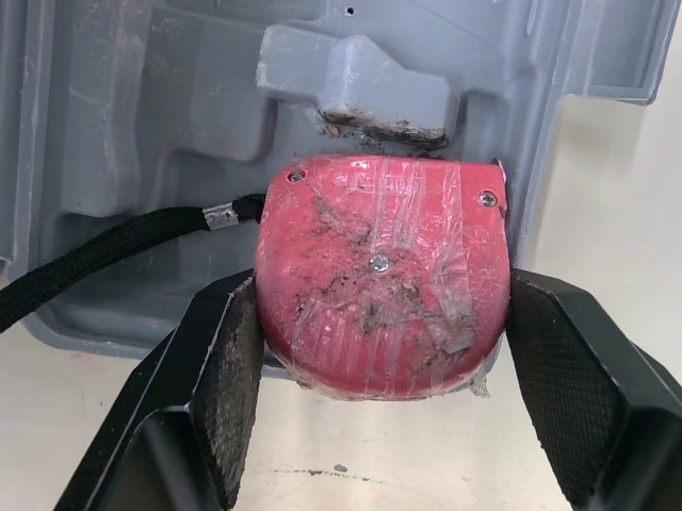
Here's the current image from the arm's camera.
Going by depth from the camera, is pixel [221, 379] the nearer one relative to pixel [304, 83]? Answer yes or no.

yes

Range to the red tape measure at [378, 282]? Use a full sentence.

The distance between the camera and the red tape measure at [378, 282] comes out to 0.086 meters.

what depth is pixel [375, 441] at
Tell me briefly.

The distance between the lens and pixel [375, 441] is 0.131 meters.

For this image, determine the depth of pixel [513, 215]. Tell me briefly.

The scene depth at pixel [513, 215] is 0.104 meters.

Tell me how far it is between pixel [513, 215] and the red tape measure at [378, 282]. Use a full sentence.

The distance from pixel [513, 215] to the red tape measure at [378, 282] is 0.043 meters.

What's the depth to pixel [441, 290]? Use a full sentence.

From the viewpoint of this photo, pixel [441, 290] is 0.086 meters away.

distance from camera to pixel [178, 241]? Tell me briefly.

The distance from the camera to pixel [178, 241] is 0.106 meters.

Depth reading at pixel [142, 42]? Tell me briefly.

The z-distance from the camera to pixel [142, 42] is 0.094 meters.

